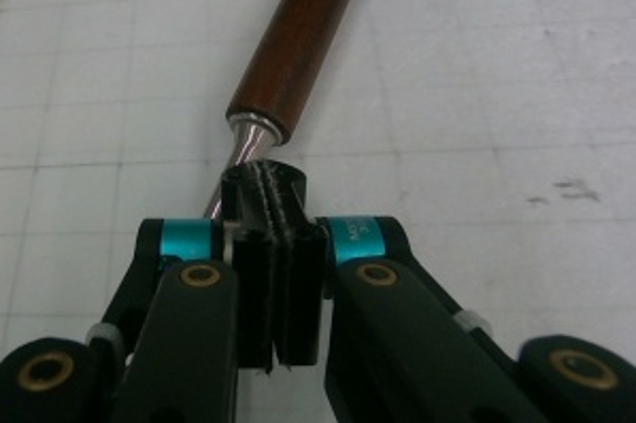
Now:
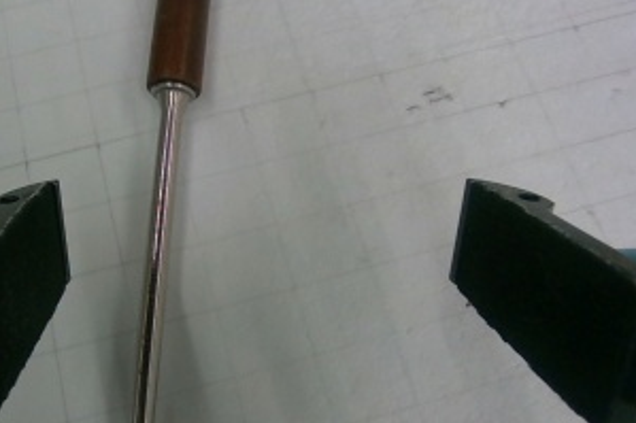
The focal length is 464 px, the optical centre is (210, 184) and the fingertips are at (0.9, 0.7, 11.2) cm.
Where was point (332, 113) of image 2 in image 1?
[420, 185]
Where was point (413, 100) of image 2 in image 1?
[538, 191]
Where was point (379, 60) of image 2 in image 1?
[496, 131]
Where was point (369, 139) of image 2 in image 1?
[465, 228]
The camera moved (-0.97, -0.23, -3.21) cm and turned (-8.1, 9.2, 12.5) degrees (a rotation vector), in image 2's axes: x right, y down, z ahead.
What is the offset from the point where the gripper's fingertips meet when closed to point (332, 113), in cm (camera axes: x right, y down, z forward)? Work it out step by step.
In image 1: (420, 185)
Lens distortion: small
With the camera's turn undone = (420, 185) rotated by (8.1, -9.2, -12.5) degrees = (327, 85)
Shift in y = 85 − 113 = -28 px
Pixels from centre = 85 − 184 = -99 px
Depth = (focal length × move down − pixels from centre × move ahead) ÷ shift = (464 × (-0.23) − (-99) × (-3.21)) ÷ (-28) = (-106.72 − 317.79) ÷ (-28) = -424.51 ÷ (-28) = 15.2 cm
Right of the camera = (x − centre x) × depth ÷ focal length = (332 − 210) × 15.2 ÷ 464 = 4.0 cm
Down from the camera = (y − centre y) × depth ÷ focal length = (113 − 184) × 15.2 ÷ 464 = -2.3 cm
Offset = (right, down, depth) − fingertips = (4.0, -2.3, 15.2) − (0.9, 0.7, 11.2) = (3.1, -3.0, 4.0) cm
Would closing now pinch that exact spot? no
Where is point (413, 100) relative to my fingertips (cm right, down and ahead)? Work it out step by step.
In image 1: (538, 191)
Lens distortion: small
With the camera's turn undone = (538, 191) rotated by (8.1, -9.2, -12.5) degrees = (429, 69)
Shift in y = 69 − 100 = -31 px
Pixels from centre = 69 − 184 = -115 px
Depth = (focal length × move down − pixels from centre × move ahead) ÷ shift = (464 × (-0.23) − (-115) × (-3.21)) ÷ (-31) = (-106.72 − 369.15) ÷ (-31) = -475.87 ÷ (-31) = 15.4 cm
Right of the camera = (x − centre x) × depth ÷ focal length = (413 − 210) × 15.4 ÷ 464 = 6.7 cm
Down from the camera = (y − centre y) × depth ÷ focal length = (100 − 184) × 15.4 ÷ 464 = -2.8 cm
Offset = (right, down, depth) − fingertips = (6.7, -2.8, 15.4) − (0.9, 0.7, 11.2) = (5.8, -3.5, 4.2) cm
Would closing now pinch that exact spot? no
